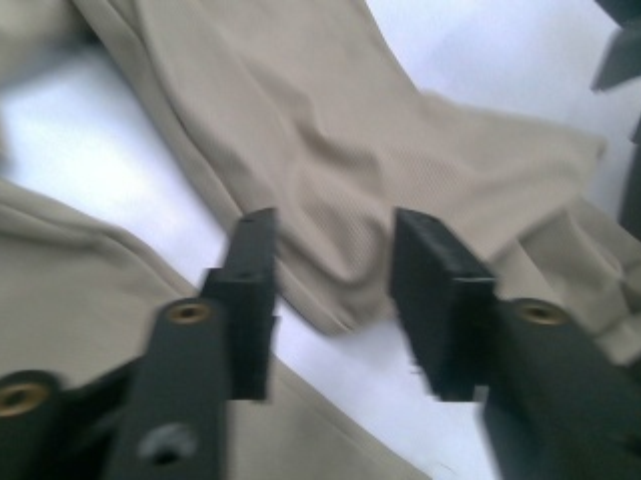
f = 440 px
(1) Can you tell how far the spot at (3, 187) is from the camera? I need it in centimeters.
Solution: 10.4
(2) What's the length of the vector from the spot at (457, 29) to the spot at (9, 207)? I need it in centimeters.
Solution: 24.7
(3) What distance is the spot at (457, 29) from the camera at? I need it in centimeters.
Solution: 25.6
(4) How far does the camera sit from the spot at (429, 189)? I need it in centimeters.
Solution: 18.4
